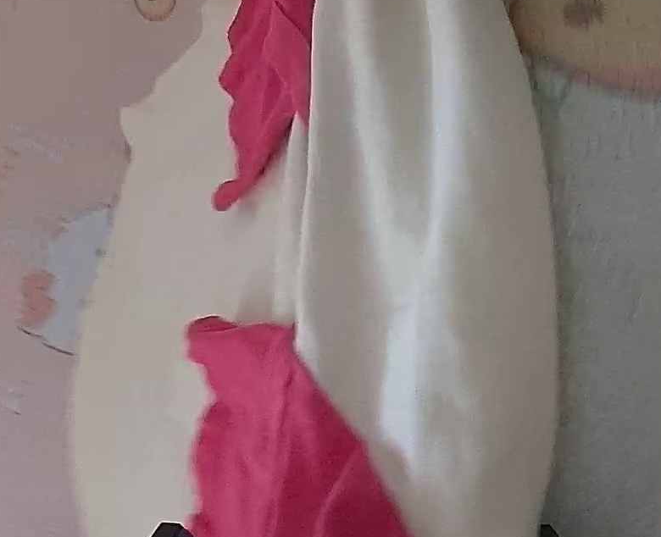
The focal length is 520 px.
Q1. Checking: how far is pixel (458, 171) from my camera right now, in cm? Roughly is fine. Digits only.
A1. 12

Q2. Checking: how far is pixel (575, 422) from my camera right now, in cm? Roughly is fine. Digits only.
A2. 10

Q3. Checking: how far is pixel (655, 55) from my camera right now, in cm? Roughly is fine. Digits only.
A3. 10

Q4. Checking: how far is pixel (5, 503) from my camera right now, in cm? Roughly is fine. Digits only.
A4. 49

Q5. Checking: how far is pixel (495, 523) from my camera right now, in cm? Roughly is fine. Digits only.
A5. 10

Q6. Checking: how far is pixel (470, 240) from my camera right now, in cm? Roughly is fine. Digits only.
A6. 11

